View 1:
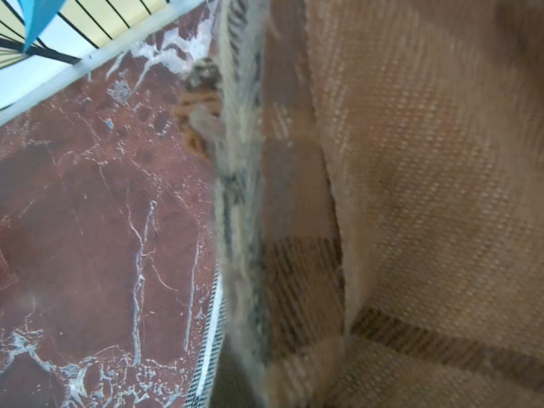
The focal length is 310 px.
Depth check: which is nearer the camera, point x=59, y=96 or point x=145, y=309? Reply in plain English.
Point x=145, y=309 is closer.

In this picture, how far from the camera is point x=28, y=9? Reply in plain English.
It's about 8.8 inches away.

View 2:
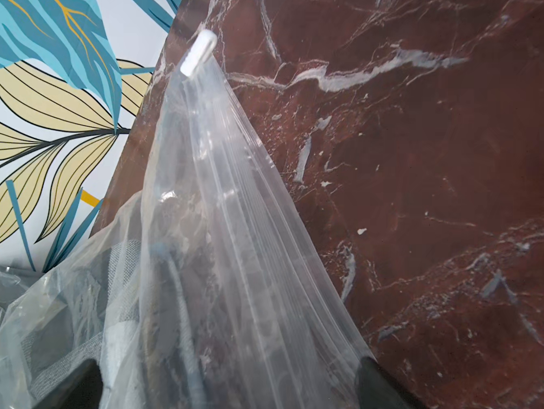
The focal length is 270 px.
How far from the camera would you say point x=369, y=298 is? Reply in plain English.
It's roughly 6.8 inches from the lens.

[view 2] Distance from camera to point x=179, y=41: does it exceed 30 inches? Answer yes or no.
no

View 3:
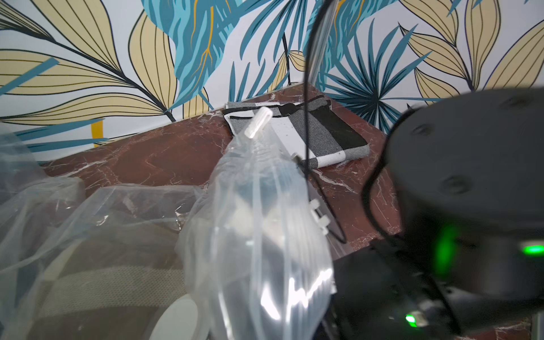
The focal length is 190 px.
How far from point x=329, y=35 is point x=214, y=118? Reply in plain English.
Looks like 19.5 inches.

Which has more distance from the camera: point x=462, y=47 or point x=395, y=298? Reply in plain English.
My answer is point x=462, y=47.

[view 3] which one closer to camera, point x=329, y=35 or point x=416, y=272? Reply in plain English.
Point x=416, y=272, it seems.

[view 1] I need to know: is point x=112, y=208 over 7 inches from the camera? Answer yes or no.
yes

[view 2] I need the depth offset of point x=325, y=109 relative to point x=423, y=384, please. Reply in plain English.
Point x=325, y=109 sits 2.5 inches further back.

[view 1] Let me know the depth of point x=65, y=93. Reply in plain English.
About 10.0 inches.

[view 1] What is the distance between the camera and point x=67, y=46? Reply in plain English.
Its depth is about 10.3 inches.

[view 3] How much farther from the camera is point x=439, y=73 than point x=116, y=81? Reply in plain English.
4.6 inches behind.

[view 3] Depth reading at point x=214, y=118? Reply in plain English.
Its depth is about 19.7 inches.

